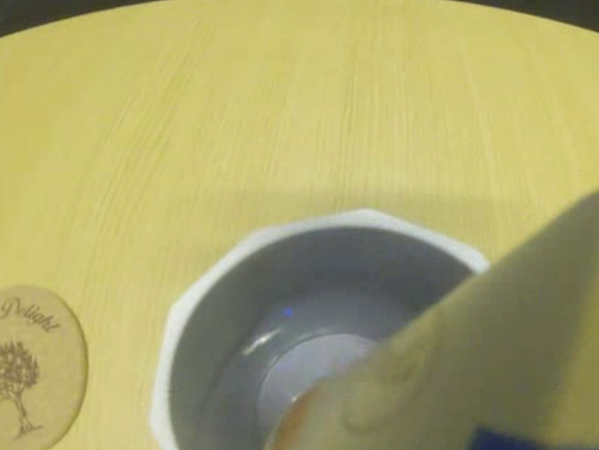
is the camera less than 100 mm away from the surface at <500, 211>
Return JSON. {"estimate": false}
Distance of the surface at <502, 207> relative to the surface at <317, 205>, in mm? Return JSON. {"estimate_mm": 91}
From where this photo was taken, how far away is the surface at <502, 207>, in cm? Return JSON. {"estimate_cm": 20.4}
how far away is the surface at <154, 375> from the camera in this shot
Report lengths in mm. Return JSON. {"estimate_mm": 169}
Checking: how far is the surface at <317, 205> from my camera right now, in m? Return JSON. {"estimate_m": 0.211}
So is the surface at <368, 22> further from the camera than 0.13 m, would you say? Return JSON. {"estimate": true}
